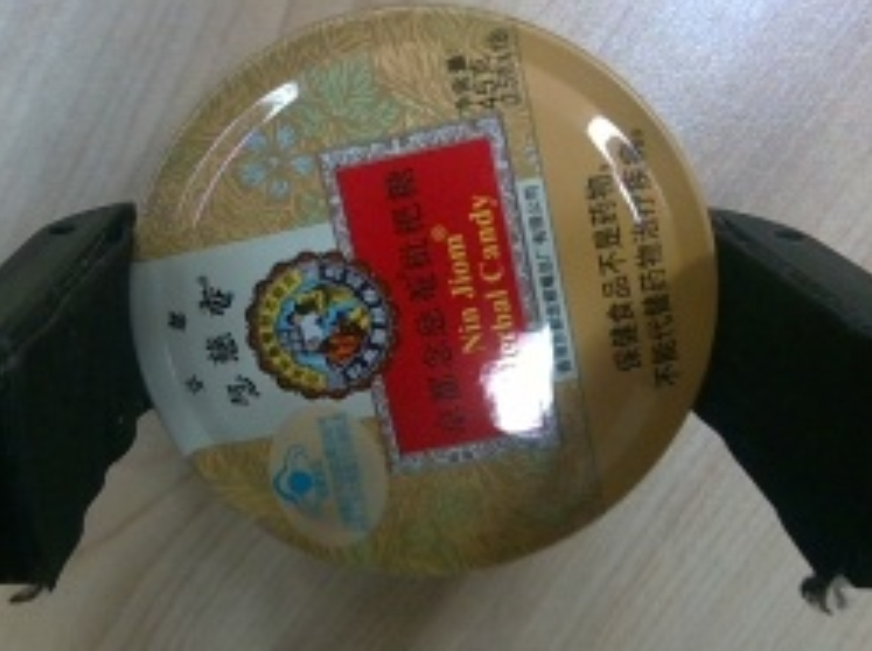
Q1. Looking at the round tin at x=421, y=274, how wide is it?
A1. 2.5 inches

